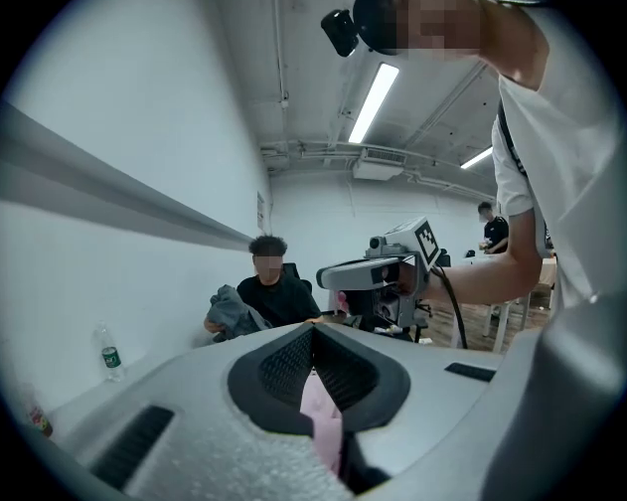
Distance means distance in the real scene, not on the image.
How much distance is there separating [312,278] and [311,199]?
1.539 meters

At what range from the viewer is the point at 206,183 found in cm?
76.9

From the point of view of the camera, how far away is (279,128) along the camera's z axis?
1748 mm

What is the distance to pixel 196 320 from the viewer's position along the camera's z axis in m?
0.789

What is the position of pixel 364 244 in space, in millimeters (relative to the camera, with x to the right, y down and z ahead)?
(1014, -129, 2919)

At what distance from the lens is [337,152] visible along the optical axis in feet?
7.840

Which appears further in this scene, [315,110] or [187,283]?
[315,110]

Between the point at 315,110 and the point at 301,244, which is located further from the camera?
the point at 301,244

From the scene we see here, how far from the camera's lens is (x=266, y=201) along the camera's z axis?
244.3 cm

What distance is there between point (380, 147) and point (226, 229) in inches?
98.92

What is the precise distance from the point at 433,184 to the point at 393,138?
1.505 meters

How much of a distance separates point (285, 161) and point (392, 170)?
201.8cm

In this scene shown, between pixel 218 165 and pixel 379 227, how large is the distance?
291.2 centimetres

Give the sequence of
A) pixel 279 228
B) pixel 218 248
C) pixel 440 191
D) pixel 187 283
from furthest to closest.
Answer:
pixel 440 191, pixel 279 228, pixel 218 248, pixel 187 283

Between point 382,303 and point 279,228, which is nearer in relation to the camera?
point 382,303

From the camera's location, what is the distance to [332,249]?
285.5cm

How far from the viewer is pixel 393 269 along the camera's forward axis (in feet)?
0.592

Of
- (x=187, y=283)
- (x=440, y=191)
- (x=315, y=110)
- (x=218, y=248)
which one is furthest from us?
(x=440, y=191)

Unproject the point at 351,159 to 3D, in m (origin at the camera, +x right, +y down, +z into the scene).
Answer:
(0.729, -1.747, 2.584)

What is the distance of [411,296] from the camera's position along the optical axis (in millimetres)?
172

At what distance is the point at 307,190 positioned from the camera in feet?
9.296

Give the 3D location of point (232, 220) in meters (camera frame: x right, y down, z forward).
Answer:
(-0.685, -0.256, 1.157)

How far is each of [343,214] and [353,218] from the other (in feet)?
0.713
